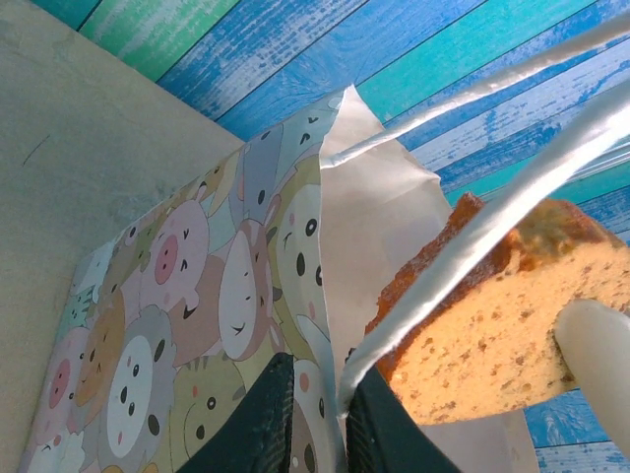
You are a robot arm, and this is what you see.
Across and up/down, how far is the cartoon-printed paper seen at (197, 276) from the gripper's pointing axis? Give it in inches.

Move 2.2 in to the left and 0.9 in down.

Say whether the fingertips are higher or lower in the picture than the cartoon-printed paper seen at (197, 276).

The fingertips are lower in the picture.

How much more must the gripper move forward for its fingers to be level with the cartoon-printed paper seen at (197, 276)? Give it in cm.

About 7.8 cm along the axis.

